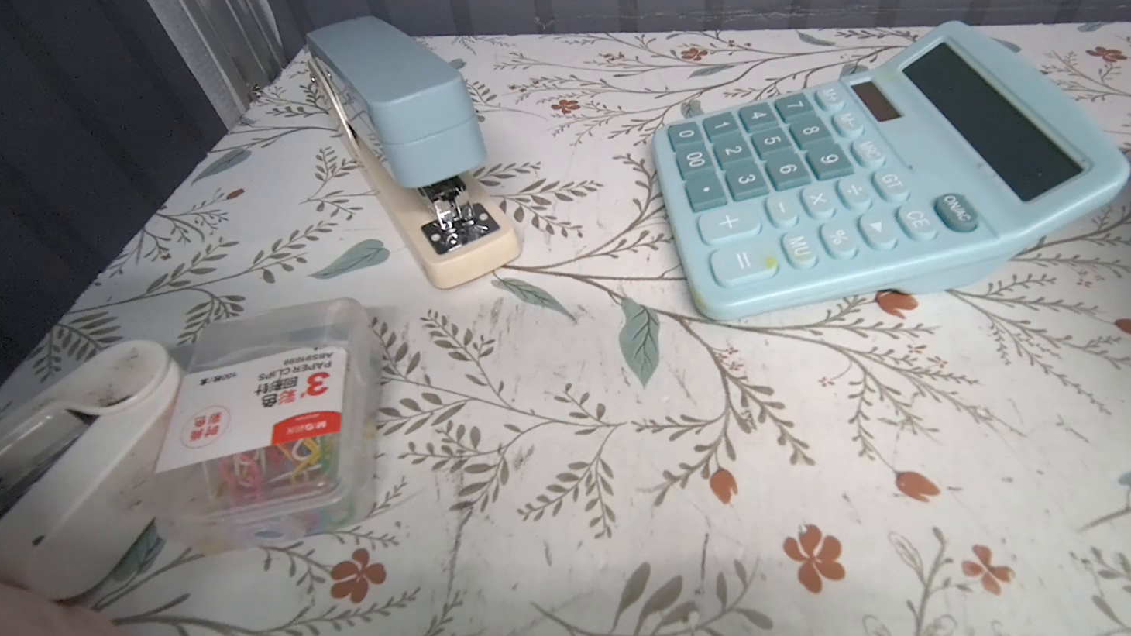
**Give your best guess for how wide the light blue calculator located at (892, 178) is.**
147 millimeters

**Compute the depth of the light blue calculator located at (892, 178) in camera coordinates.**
199 millimeters

